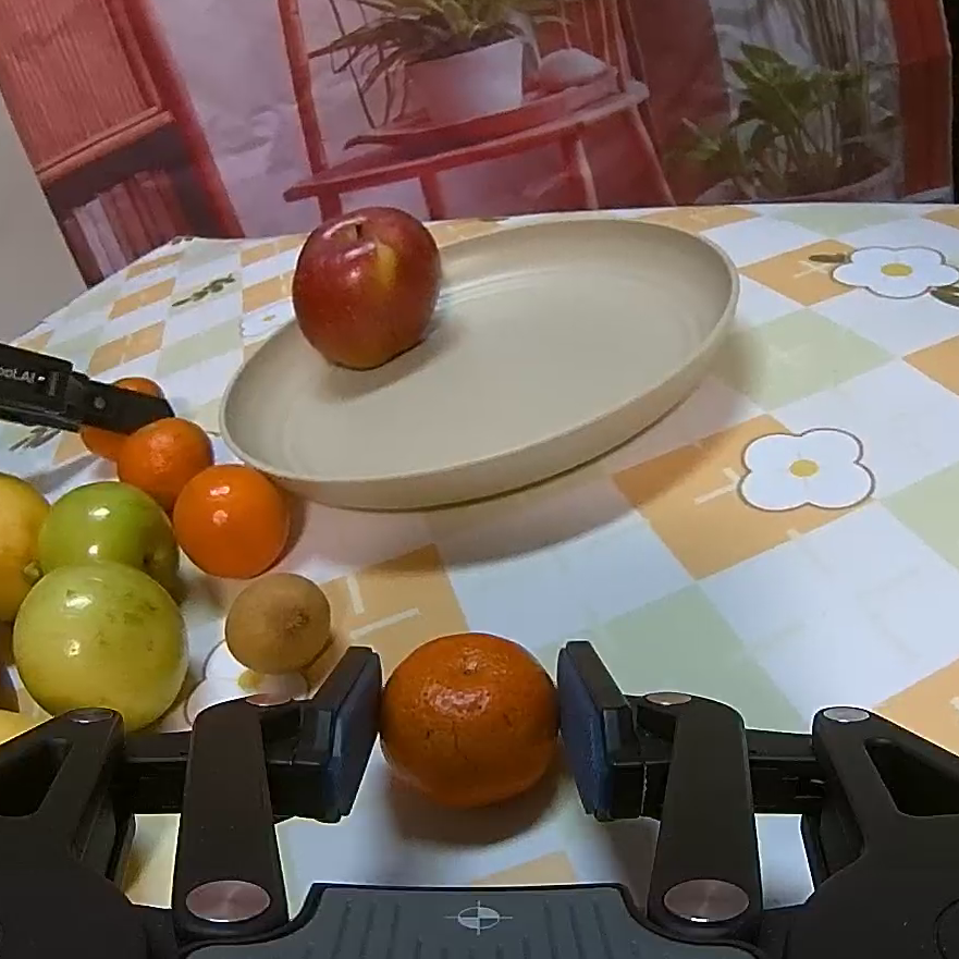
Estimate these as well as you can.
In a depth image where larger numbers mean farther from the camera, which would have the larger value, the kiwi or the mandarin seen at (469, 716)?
The kiwi.

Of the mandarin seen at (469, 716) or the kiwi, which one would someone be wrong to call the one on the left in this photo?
The mandarin.

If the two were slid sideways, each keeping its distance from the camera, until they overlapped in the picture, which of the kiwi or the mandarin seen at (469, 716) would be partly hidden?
The kiwi.

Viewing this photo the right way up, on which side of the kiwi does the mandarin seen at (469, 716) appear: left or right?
Right.

